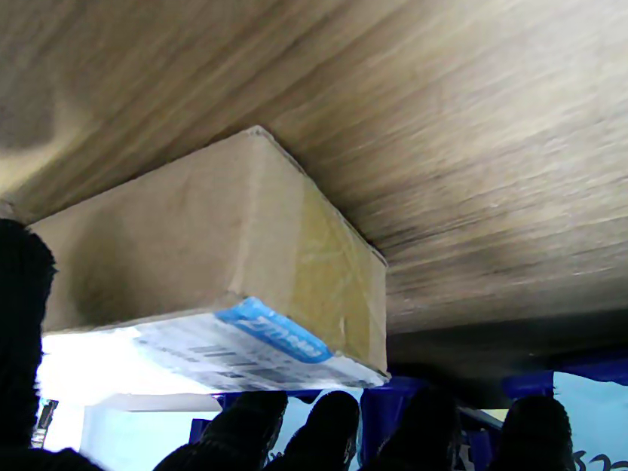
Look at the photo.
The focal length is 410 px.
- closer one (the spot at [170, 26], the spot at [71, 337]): spot at [170, 26]
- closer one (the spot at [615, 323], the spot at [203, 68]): spot at [203, 68]
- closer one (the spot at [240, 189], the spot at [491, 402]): spot at [240, 189]
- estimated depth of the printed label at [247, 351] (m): 0.096
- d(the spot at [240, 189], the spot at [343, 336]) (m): 0.045
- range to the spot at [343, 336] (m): 0.102
